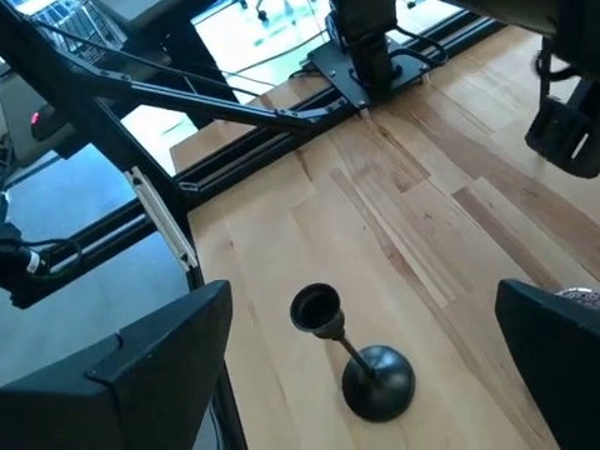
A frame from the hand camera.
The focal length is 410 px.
How much should the hand move up or down, in its own frame, to line up with the black candle stick holder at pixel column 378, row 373? Roughly is fine. Don't use digits.
Down: twenty centimetres.
What's the left-right separation from the fingertips to the black candle stick holder? Roughly is fine. Don't use digits.
Right: three centimetres.
Give the along-axis distance from the fingertip plane to the black candle stick holder. Roughly is fine. Don't use digits.
Twenty centimetres.
